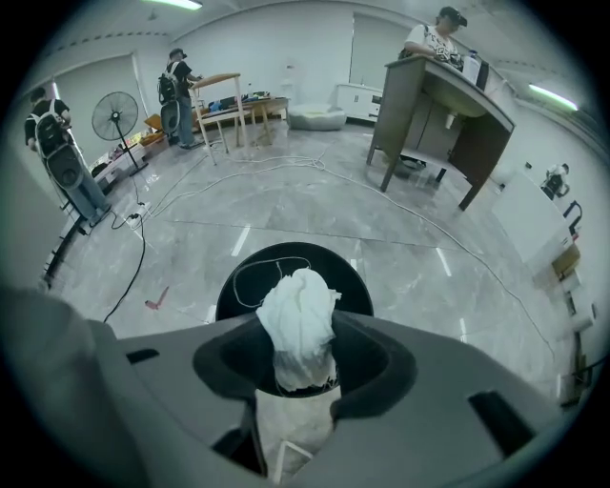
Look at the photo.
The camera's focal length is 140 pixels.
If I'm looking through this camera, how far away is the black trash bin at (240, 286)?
9.2 inches
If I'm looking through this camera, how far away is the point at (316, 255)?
9.7 inches
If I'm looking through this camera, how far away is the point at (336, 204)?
26.9 inches
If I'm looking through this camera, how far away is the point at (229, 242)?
21.3 inches
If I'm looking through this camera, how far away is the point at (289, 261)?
10.6 inches
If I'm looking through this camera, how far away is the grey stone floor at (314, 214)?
25.1 inches
